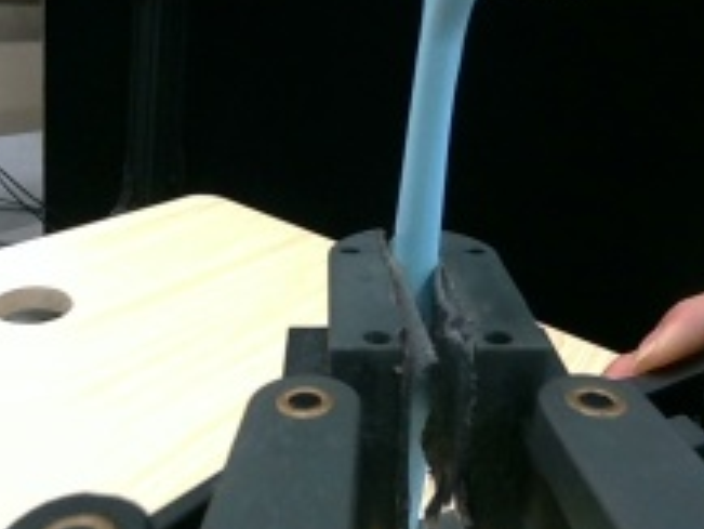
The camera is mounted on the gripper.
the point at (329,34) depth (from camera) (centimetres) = 123.2
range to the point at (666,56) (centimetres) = 98.2
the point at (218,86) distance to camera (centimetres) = 138.2
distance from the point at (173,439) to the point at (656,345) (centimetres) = 25.2
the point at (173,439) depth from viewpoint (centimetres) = 35.7
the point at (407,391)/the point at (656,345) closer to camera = point at (407,391)
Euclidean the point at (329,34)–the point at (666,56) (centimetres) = 55.7
